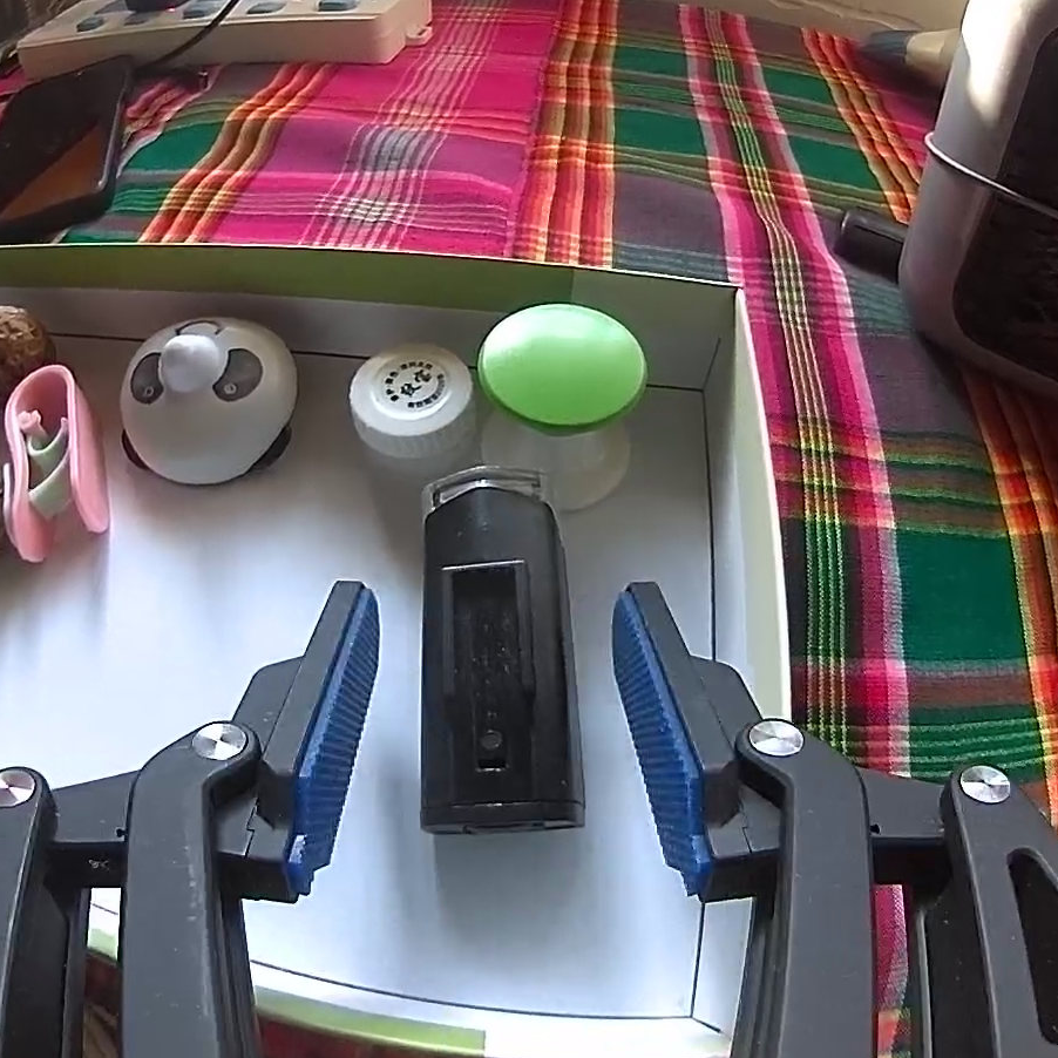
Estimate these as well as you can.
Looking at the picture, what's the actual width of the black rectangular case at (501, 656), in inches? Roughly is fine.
roughly 1 in

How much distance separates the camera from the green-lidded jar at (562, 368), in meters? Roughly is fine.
I'd estimate 0.14 m.

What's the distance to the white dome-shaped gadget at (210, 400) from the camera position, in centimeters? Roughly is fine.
About 15 cm.

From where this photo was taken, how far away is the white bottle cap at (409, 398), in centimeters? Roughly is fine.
Maybe 15 cm.

